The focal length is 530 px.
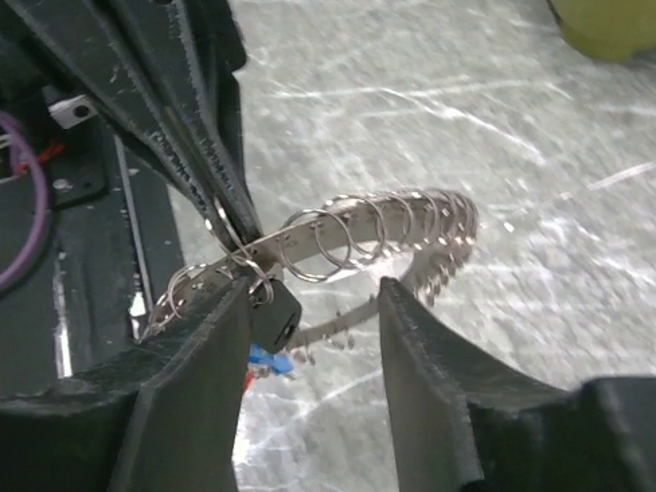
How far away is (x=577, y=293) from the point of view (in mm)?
392

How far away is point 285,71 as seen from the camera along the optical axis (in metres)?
0.512

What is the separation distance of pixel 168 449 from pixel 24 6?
0.124 meters

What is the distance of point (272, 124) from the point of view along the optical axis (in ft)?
1.595

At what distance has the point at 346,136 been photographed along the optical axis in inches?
18.57

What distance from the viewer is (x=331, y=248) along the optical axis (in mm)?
171

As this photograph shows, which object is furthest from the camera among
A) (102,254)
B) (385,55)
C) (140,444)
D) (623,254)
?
(385,55)

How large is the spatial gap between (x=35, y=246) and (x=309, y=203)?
0.749ft

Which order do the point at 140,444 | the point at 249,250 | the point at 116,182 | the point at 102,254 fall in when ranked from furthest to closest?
1. the point at 116,182
2. the point at 102,254
3. the point at 249,250
4. the point at 140,444

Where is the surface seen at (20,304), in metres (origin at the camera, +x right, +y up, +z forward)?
(-0.247, -0.047, 0.425)

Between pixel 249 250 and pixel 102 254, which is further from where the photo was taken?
pixel 102 254

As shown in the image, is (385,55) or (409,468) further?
(385,55)

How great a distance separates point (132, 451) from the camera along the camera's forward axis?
6.6 centimetres

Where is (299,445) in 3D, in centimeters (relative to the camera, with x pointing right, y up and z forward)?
(-2.0, -13.6, 36.6)

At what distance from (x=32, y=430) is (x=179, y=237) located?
41.2 cm

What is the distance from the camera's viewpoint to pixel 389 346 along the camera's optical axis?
5.00 inches

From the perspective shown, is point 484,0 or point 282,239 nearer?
point 282,239

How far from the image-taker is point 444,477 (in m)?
0.066

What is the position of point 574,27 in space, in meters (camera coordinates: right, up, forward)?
(0.226, 0.200, 0.470)

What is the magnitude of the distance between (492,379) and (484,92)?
0.448 meters

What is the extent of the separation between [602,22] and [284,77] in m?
0.289

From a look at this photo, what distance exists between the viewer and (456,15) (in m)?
0.523

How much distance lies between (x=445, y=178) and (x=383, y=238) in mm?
292
